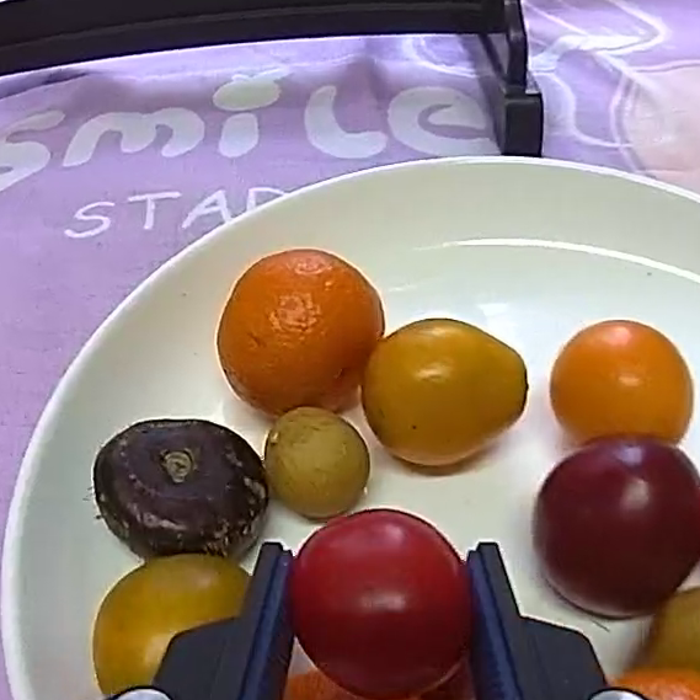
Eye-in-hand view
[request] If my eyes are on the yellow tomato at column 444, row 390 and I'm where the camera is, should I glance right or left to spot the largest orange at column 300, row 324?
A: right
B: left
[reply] B
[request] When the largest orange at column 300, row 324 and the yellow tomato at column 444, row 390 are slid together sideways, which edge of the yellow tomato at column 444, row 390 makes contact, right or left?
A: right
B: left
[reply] B
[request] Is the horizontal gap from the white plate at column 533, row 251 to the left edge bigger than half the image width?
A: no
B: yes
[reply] B
